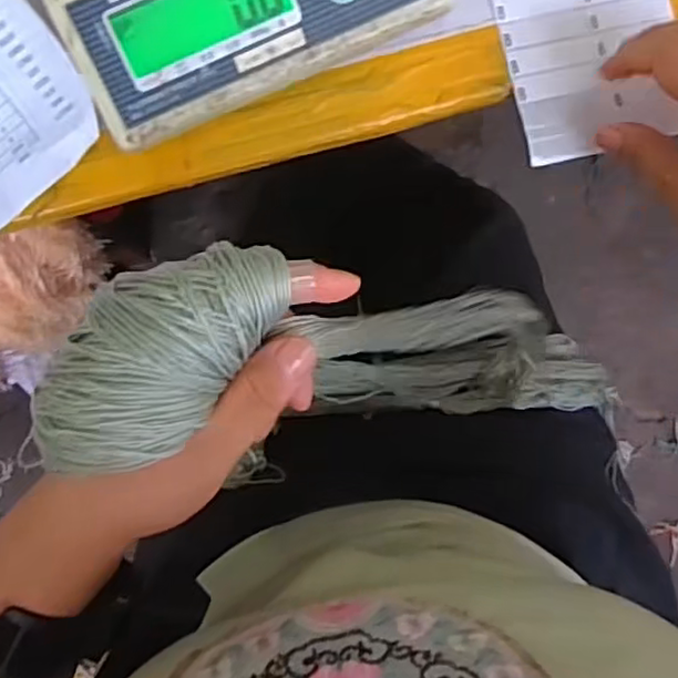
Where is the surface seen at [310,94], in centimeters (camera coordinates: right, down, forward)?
(-1.6, -14.0, 41.1)

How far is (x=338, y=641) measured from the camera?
0.274 m

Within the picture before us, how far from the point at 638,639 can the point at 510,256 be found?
0.381 m

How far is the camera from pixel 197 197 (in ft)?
3.463

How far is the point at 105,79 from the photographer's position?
374mm

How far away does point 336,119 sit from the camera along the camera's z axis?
0.417 m

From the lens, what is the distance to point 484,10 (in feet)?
1.375

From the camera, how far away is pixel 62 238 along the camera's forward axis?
0.659m

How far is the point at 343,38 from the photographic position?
15.43 inches

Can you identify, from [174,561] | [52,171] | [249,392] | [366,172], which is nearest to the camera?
[249,392]

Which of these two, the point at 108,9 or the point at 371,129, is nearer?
the point at 108,9

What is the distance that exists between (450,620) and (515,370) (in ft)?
0.789

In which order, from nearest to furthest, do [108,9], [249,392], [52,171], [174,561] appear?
[249,392], [108,9], [52,171], [174,561]

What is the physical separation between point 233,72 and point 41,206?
133mm

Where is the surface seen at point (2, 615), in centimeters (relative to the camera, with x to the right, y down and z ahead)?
(-13.6, 11.1, 29.0)

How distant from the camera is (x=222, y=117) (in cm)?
41.1

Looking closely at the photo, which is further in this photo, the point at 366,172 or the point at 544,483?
the point at 366,172

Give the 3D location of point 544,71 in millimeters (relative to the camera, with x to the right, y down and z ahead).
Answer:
(119, -155, 417)

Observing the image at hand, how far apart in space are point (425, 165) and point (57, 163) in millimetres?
401

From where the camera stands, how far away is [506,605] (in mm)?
287

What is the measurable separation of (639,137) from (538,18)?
0.104 metres

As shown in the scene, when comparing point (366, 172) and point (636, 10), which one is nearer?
point (636, 10)

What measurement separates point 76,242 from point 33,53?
29.4 cm
